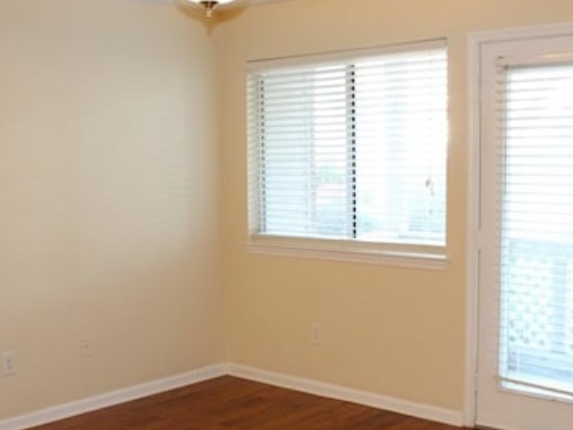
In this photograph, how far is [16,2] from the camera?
4.38m

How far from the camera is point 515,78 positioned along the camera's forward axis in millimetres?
4181

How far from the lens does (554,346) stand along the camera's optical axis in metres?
4.11

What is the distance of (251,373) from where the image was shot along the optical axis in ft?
17.9

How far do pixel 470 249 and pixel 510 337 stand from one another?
0.50 metres

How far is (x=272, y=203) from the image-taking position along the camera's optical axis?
17.7ft

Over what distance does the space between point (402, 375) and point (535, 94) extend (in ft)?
5.73

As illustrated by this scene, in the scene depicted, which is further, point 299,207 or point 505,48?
point 299,207

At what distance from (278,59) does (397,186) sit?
117cm

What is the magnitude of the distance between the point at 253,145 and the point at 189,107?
1.61 feet

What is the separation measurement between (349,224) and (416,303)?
26.3 inches

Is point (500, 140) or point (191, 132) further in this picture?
point (191, 132)

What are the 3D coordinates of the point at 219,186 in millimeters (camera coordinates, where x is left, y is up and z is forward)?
(460, 195, 5549)

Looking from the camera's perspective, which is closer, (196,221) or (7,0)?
(7,0)

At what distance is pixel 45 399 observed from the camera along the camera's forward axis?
457 centimetres

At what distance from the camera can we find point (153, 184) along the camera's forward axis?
16.8 ft

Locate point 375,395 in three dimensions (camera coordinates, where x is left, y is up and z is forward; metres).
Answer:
(-0.53, -1.09, 4.82)

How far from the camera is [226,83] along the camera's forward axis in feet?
18.0

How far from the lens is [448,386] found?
14.8 feet

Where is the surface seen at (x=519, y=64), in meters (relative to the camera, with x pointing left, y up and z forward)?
(-1.17, 0.76, 4.14)

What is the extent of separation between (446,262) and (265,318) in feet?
4.67
